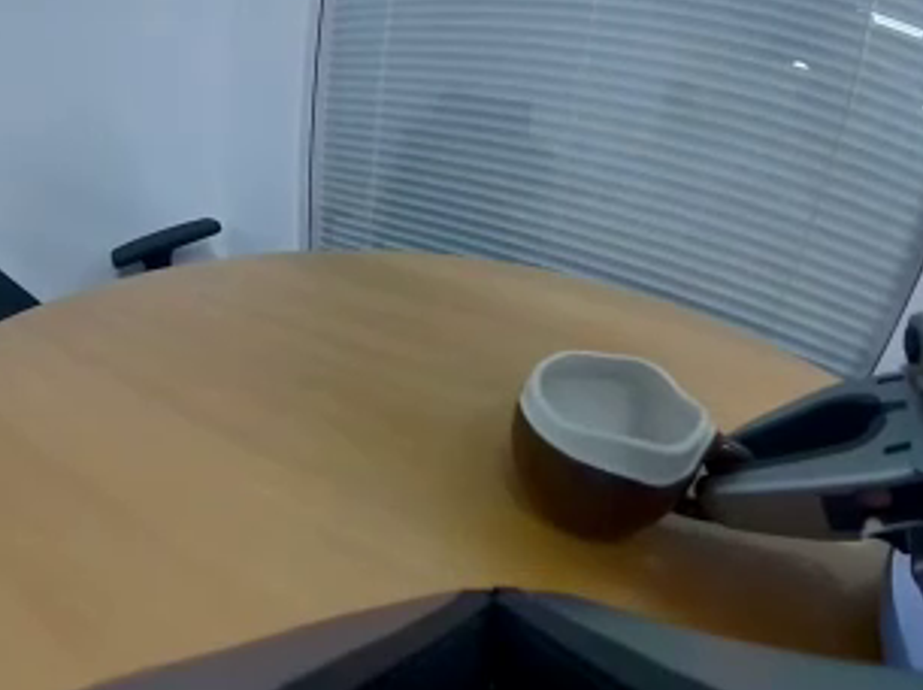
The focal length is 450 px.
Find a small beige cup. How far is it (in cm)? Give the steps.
Location: (612, 443)
Endpoints: (523, 403), (685, 484)
Apparent span = sqrt((685 - 523)**2 + (484 - 403)**2) = 181 px
True span ~ 8.2 cm
Depth = focal length * true span / apparent span = 450 * 8.2 / 181 = 20.4 cm
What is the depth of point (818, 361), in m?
0.570
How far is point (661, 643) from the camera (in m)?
0.076
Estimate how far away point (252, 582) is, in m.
0.171
